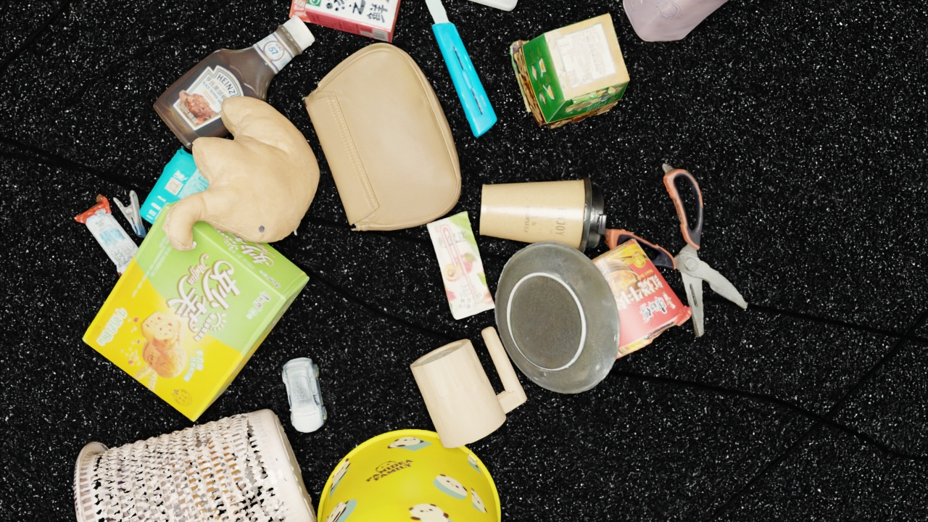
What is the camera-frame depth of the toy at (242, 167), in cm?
70.7
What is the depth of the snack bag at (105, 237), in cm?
78.0
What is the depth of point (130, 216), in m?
0.771
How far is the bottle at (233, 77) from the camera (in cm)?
77.6
